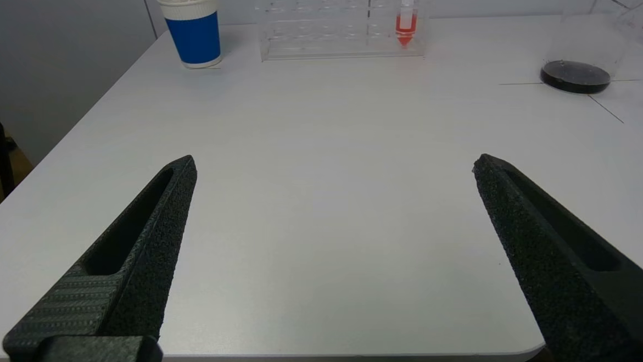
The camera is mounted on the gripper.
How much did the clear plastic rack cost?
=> I can't tell its price from the photo.
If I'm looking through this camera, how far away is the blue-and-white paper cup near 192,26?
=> About 465 mm.
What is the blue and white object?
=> A paper cup
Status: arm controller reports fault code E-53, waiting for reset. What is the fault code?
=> E-53
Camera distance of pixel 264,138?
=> About 371 mm.
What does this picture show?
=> Two dark gripper fingers reach over a white table with a blue and white paper cup, a clear rack holding a red-tipped item, and a clear container with something dark at its bottom.
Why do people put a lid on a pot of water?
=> A lid traps heat and steam, so the water boils faster.
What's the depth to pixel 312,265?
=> About 250 mm.
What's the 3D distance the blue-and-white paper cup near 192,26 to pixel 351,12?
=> About 252 mm.
